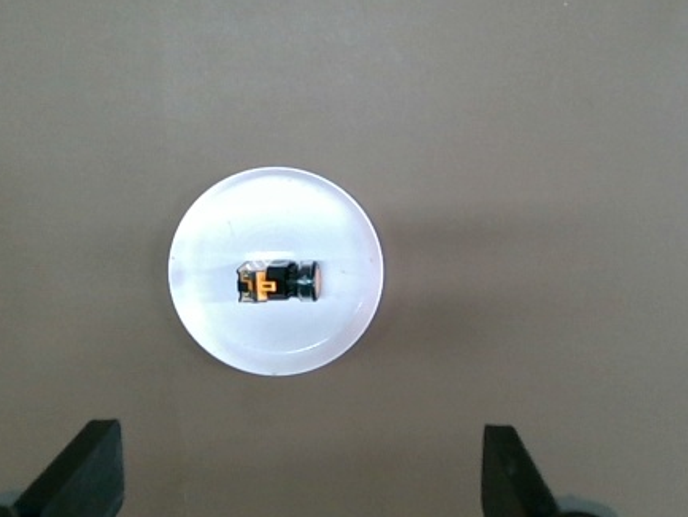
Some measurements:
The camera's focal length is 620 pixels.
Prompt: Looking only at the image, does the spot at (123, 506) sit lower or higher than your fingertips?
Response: Lower.

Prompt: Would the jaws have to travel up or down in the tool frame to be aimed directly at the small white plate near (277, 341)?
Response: down

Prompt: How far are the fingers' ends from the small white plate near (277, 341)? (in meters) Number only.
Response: 0.399

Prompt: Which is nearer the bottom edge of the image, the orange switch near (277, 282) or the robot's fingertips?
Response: The robot's fingertips.

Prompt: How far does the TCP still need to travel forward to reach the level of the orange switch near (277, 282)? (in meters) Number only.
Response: 0.345

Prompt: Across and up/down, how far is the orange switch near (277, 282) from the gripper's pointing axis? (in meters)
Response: left: 0.045, down: 0.035

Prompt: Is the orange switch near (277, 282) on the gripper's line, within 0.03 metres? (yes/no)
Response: No.

